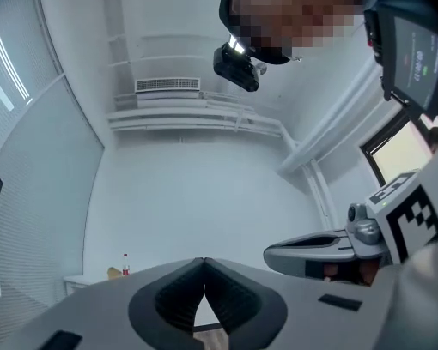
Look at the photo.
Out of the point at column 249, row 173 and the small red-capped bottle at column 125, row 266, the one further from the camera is the point at column 249, row 173.
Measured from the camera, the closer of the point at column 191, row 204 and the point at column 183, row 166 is the point at column 191, row 204.
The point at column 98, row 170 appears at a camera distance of 1.25 m.
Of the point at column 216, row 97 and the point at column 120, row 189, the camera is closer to the point at column 120, row 189.
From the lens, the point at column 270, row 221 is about 1.68 m away.
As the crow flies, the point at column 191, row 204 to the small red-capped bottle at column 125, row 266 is 0.98 m.
